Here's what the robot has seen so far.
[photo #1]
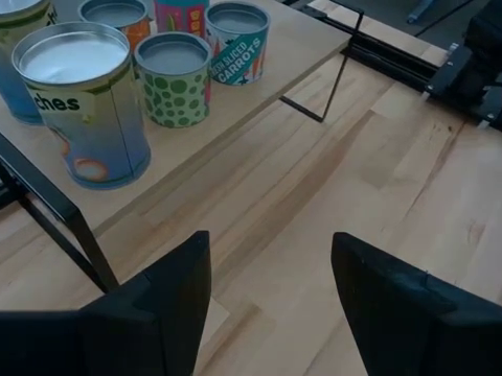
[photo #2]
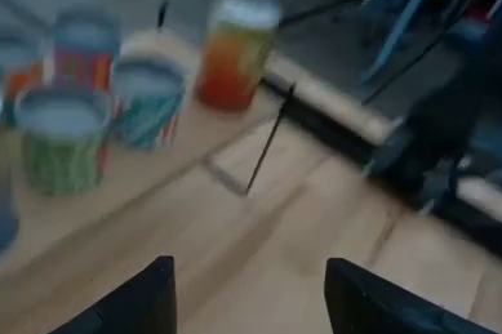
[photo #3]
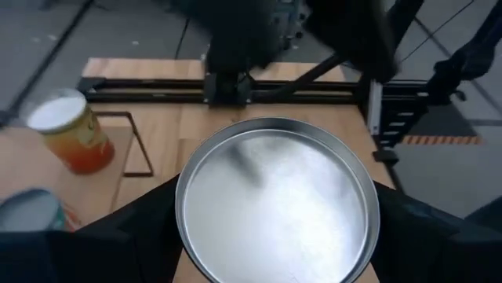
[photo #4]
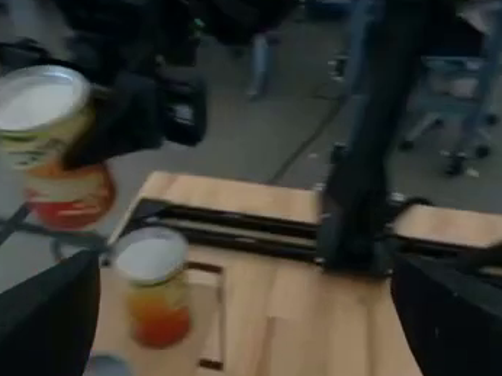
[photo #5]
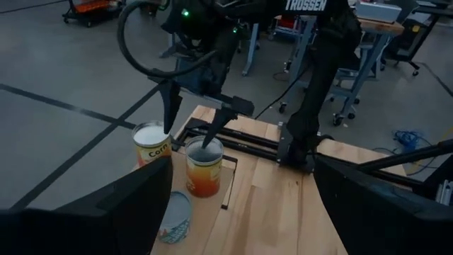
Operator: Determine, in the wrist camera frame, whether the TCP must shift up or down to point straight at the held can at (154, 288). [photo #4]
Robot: Down
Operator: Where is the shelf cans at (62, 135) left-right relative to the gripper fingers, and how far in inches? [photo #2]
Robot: Left: 4.5 inches
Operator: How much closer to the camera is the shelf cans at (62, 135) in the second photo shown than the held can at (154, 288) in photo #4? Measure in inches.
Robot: 5.2 inches
